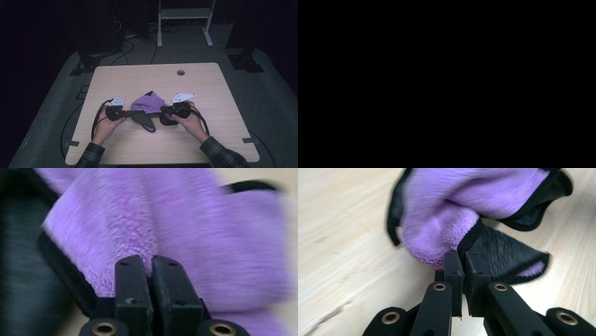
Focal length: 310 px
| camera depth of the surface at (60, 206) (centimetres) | 15.4 |
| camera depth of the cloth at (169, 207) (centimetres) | 17.3 |
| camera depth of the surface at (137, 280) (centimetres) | 8.7 |
